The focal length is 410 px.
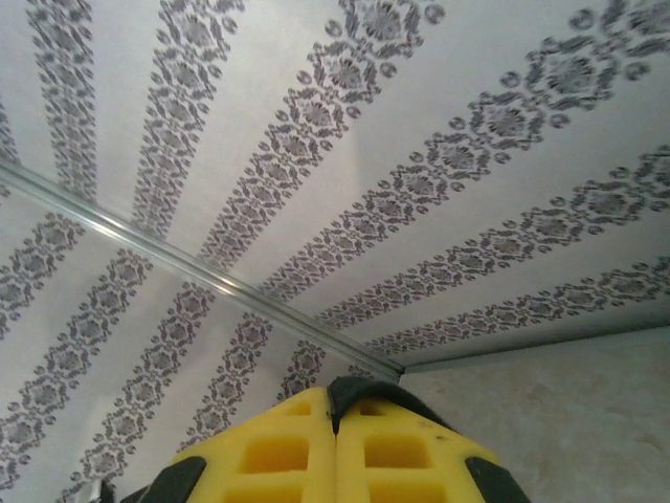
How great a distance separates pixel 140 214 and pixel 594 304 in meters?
0.727

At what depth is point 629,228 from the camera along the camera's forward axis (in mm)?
403

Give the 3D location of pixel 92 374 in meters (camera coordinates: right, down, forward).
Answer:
(-0.417, 0.204, 0.702)

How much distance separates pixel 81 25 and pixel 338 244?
39.4 centimetres

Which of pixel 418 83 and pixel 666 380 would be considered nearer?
pixel 418 83

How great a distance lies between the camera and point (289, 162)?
0.493 metres

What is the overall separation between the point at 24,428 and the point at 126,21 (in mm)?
623

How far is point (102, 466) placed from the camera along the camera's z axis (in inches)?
26.28

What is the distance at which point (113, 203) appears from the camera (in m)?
0.737

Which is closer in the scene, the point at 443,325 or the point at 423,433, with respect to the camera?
the point at 423,433

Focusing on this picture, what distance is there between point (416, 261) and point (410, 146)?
0.683 feet

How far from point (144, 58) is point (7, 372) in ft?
1.827

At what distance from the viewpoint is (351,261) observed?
63.7 cm

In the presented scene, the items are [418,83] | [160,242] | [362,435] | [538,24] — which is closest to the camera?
[362,435]

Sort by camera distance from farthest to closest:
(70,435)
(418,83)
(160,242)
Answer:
(160,242), (70,435), (418,83)

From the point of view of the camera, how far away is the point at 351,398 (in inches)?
3.22

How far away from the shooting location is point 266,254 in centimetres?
70.9

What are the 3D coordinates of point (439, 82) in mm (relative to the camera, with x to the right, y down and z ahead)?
(87, -145, 343)

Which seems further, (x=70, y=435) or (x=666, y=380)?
(x=70, y=435)

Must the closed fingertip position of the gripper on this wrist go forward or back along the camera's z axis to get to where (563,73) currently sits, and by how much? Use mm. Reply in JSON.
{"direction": "forward", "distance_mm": 210}

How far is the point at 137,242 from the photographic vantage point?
2.606 ft

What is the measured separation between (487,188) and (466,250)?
0.118m

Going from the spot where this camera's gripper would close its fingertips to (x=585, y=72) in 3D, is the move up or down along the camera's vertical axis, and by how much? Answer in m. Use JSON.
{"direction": "up", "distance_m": 0.169}

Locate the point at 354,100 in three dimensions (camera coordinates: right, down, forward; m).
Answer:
(0.018, -0.147, 0.387)

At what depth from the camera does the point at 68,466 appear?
2.126 ft

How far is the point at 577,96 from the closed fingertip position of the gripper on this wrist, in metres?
0.329

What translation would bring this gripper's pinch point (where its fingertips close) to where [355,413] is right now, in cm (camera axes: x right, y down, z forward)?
(0.3, -0.5, -1.5)
